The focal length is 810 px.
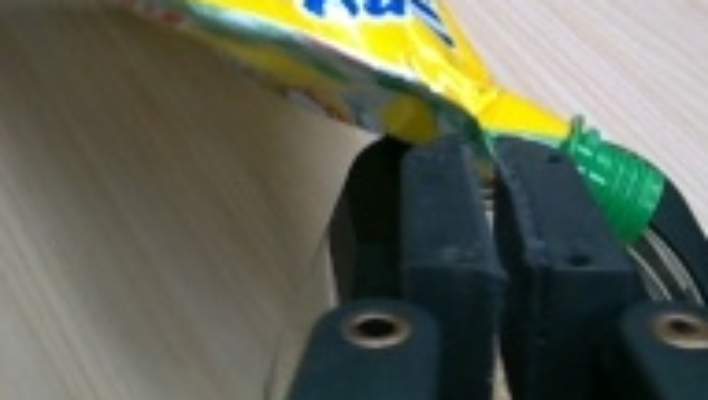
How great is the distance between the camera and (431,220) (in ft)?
0.275

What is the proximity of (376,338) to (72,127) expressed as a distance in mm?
189

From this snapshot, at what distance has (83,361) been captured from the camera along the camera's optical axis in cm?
19.5

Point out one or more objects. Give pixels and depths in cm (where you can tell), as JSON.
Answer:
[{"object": "green spout", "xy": [609, 179]}, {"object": "round black container", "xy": [672, 253], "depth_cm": 14.2}]

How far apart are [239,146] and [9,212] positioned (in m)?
0.067

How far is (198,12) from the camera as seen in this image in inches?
5.25

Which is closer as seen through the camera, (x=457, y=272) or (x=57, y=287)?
(x=457, y=272)

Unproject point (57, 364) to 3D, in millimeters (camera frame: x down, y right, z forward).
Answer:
(38, -68, 193)

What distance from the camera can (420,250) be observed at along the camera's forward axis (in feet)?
0.257

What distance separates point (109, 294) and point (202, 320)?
0.024 metres

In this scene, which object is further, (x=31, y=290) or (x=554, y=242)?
(x=31, y=290)

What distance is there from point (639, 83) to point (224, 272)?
205mm

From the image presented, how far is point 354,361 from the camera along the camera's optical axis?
6.7 centimetres

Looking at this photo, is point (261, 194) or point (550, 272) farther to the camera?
point (261, 194)

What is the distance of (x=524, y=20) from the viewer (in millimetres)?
340

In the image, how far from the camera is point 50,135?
0.233m

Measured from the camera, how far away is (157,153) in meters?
0.239

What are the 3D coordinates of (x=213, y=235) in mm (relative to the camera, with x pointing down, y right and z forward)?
(9, -38, 227)
